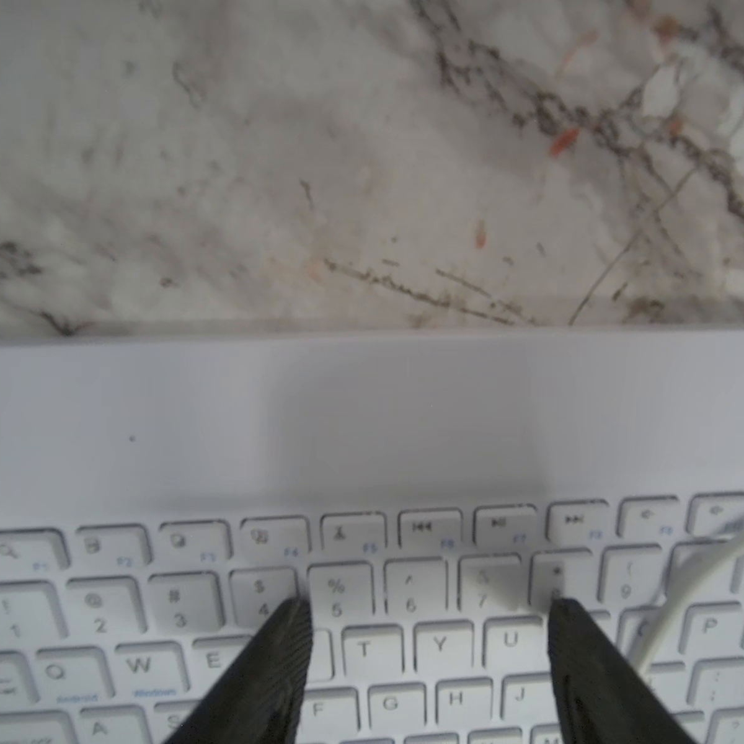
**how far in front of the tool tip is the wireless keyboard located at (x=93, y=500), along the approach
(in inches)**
0.2

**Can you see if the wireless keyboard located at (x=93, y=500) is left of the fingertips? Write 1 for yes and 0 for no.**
1

